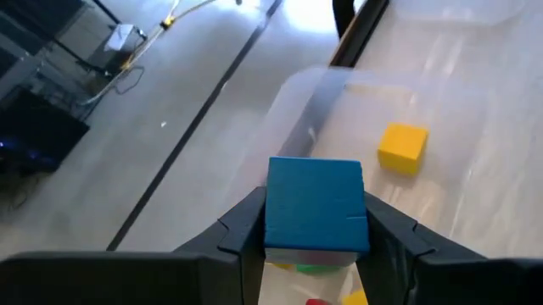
Q1. Is the blue cube at [316, 203] closer to the camera or farther from it than the yellow cube at [403, 147]?
A1. closer

Q2. is the yellow cube at [403, 147] more than 0.06 m across
A2. No

Q3. What horizontal direction, left or right, takes the yellow cube at [403, 147] to the blue cube at [316, 203] in this picture?
A3. left

Q4. Which direction in the image, down or up, should the yellow cube at [403, 147] be moved toward the blue cube at [316, 203]?
A4. down

